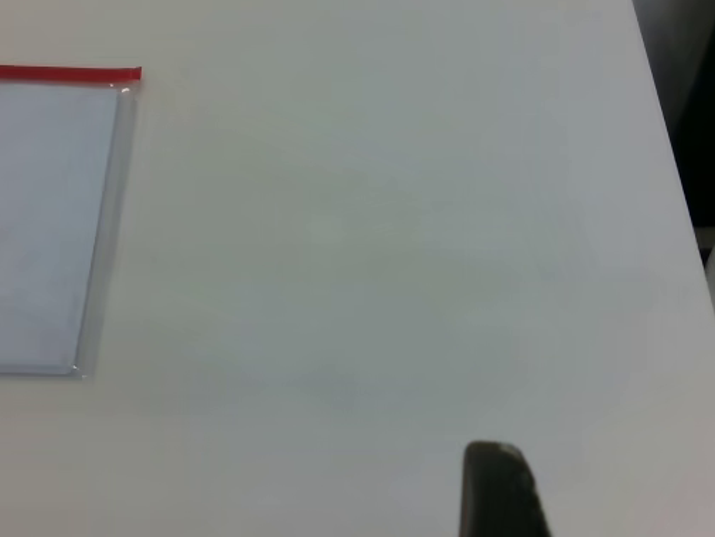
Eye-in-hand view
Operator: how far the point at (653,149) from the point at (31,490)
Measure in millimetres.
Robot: About 468 mm
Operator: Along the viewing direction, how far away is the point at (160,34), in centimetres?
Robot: About 64.2 cm
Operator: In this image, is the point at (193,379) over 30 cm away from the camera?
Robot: Yes
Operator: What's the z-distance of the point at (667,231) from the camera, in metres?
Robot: About 0.590 m
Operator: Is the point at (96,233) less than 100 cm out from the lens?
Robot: Yes
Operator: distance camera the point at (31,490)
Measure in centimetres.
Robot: About 45.6 cm
